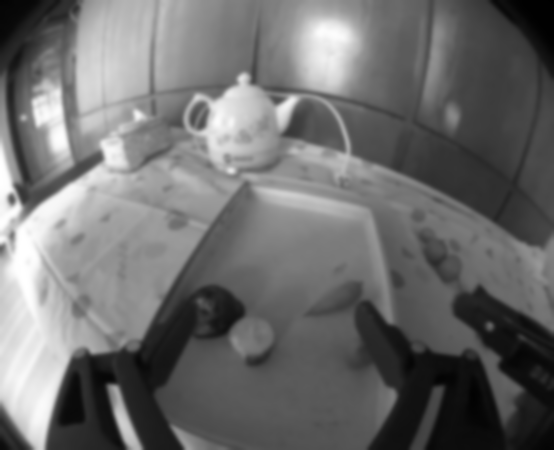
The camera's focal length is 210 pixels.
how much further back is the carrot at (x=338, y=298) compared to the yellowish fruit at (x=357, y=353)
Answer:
4.6 cm
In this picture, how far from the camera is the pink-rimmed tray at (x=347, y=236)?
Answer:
26.8 cm
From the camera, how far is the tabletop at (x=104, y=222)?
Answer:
25.9 cm
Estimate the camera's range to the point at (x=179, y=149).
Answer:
47.8 cm
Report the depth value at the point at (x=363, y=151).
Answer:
44.6 cm
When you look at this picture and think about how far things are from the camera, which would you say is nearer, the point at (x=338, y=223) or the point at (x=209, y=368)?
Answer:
the point at (x=209, y=368)
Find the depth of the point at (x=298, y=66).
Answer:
36.1 cm
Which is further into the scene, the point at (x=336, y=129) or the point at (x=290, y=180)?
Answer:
the point at (x=336, y=129)
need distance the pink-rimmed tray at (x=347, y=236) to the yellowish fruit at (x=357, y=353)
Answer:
16.3 cm
